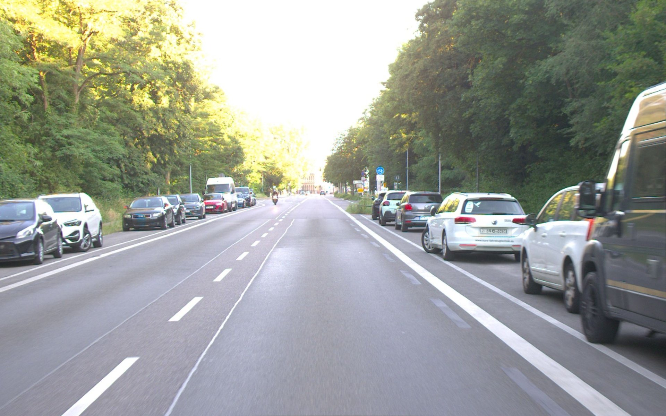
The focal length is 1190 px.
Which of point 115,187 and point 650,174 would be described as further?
point 115,187

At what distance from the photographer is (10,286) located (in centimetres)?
2077

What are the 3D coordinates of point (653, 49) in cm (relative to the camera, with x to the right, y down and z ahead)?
(925, -440, 3402)

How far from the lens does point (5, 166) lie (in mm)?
44276

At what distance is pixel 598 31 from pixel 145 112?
4033 centimetres

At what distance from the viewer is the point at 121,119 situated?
7264cm

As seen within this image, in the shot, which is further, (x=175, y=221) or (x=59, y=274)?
(x=175, y=221)

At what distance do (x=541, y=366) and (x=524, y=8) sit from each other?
112 ft

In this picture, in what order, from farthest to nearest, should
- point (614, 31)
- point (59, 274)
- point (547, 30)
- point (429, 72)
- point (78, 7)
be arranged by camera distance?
point (78, 7) → point (429, 72) → point (547, 30) → point (614, 31) → point (59, 274)

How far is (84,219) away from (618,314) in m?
22.3

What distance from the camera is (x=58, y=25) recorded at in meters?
64.9

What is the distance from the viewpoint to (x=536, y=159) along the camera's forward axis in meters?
56.5

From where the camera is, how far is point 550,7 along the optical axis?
140 feet

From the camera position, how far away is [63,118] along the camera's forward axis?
6828 cm

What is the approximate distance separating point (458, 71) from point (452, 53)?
42.9 inches

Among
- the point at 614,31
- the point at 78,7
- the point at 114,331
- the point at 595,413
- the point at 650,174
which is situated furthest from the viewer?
the point at 78,7

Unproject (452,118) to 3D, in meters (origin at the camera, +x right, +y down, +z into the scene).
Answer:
(5.79, -4.06, 56.64)

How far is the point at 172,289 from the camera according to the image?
60.8 feet

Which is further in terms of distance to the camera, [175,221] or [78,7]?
[78,7]

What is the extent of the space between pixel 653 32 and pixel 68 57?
48864 mm

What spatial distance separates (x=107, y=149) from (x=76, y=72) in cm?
544

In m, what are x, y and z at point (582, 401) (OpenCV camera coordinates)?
(1.85, 1.44, 8.71)

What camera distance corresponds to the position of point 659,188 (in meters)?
10.3
